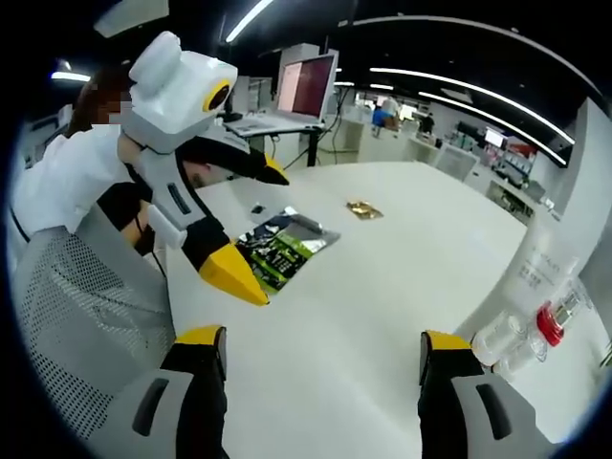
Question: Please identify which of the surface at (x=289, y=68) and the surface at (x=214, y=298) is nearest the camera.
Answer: The surface at (x=214, y=298).

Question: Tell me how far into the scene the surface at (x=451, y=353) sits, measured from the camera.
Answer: 2.7 inches.

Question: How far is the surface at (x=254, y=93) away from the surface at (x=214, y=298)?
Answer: 214.1 inches.

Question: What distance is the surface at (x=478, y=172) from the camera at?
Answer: 62.4 inches.

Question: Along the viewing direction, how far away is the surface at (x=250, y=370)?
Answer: 6.1 inches.

